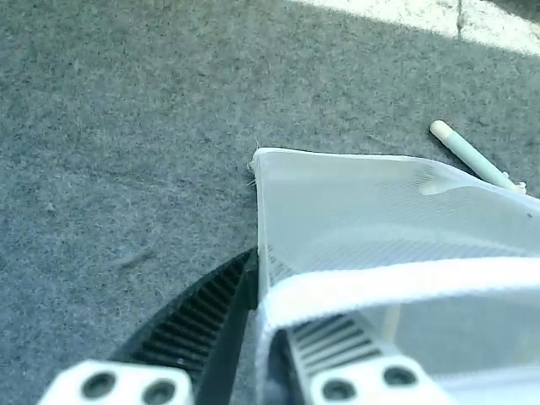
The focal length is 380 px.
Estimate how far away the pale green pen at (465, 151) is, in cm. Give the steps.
Real span: about 7.9 cm
Endpoints: (430, 125), (517, 191)
Apparent span = sqrt((517 - 430)^2 + (191 - 125)^2) = 109 px
Depth = focal length * real span / apparent span = 380 * 7.9 / 109 = 27.5 cm
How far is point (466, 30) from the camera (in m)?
0.301
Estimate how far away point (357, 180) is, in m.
0.270
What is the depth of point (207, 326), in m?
0.096
